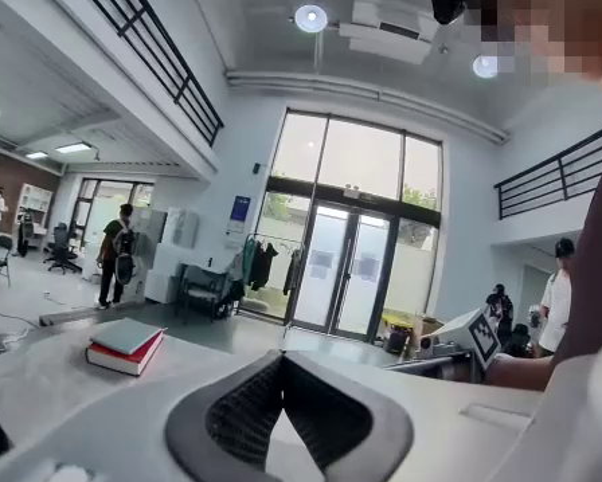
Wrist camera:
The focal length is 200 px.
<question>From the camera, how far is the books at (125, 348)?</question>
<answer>0.40 m</answer>
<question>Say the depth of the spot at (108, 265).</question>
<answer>2.12 m</answer>
